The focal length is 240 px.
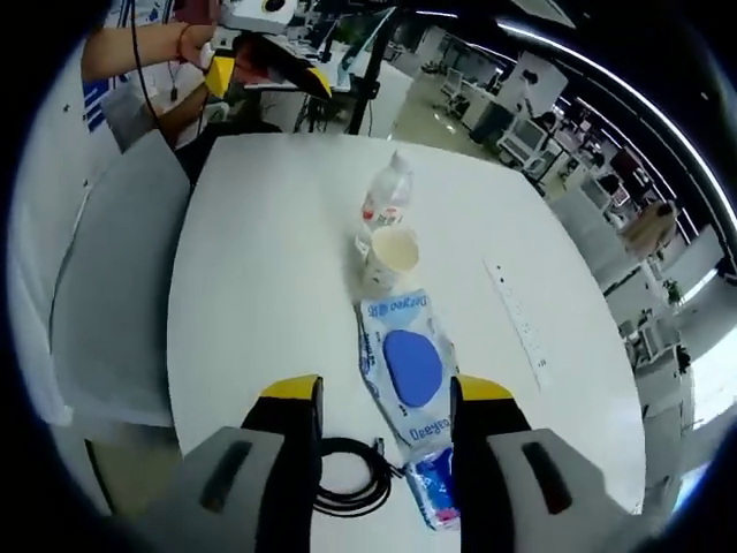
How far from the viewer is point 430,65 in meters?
3.88

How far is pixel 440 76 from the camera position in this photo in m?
3.89

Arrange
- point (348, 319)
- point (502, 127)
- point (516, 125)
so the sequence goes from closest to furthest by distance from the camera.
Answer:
point (348, 319) < point (516, 125) < point (502, 127)

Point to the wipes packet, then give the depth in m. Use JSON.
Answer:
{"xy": [410, 363], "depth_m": 0.298}

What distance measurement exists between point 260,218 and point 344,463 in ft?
1.27

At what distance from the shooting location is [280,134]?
0.54m

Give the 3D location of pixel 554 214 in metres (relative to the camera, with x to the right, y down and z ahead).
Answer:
(0.723, -0.224, 0.810)

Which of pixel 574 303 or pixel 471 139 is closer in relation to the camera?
pixel 574 303

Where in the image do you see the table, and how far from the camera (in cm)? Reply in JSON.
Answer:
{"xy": [265, 230], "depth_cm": 35.9}

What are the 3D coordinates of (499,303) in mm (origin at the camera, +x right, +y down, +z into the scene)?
(224, 67, 421)

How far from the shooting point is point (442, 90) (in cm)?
368.5

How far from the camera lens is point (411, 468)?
21.9 cm

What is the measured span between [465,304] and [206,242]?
0.44 m

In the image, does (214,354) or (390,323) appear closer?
(214,354)

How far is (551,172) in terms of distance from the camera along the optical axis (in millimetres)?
2863

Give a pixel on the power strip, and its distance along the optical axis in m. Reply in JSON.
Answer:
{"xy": [518, 317], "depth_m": 0.418}

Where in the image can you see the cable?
(351, 478)

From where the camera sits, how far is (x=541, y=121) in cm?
201.6

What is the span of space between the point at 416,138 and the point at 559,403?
2889 mm

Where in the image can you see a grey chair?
[115, 288]

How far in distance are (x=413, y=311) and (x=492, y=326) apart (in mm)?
160

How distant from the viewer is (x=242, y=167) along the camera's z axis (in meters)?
0.43
